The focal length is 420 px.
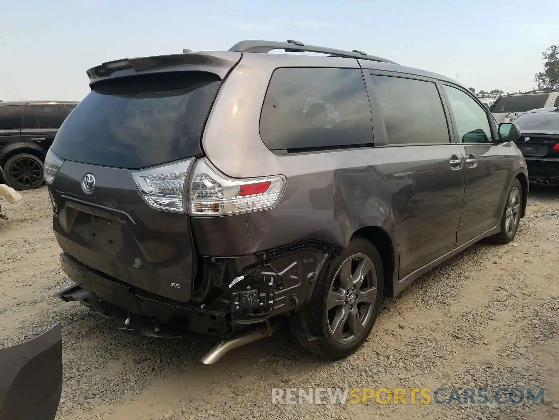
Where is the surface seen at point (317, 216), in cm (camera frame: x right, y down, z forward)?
(21, 3, 225)

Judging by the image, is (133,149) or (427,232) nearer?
(133,149)

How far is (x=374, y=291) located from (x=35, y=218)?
19.2ft

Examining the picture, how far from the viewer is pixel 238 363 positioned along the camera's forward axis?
8.87 ft

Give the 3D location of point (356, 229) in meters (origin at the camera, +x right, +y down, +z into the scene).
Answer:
(0.46, 0.12, 2.50)

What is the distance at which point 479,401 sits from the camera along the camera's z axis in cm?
237

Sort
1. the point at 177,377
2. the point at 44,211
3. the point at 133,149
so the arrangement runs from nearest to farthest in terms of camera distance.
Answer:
the point at 133,149
the point at 177,377
the point at 44,211

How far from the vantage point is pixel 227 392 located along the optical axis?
95.8 inches

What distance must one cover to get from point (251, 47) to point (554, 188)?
843 cm

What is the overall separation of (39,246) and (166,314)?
3718 millimetres

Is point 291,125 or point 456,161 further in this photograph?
point 456,161

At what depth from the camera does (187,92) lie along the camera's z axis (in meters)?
2.15

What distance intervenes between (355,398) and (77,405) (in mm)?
1559

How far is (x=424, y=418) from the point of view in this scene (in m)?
2.25

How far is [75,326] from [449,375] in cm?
266

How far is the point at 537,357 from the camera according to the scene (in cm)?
276

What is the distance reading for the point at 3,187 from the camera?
6172 millimetres

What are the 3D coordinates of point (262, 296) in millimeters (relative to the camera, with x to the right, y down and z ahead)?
(-83, 432, 2080)

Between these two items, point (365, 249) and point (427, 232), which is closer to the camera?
point (365, 249)

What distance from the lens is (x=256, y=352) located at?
2832 millimetres

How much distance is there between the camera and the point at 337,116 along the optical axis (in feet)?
8.45

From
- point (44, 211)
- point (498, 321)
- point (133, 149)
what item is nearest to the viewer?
point (133, 149)

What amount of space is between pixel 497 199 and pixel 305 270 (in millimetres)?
3107
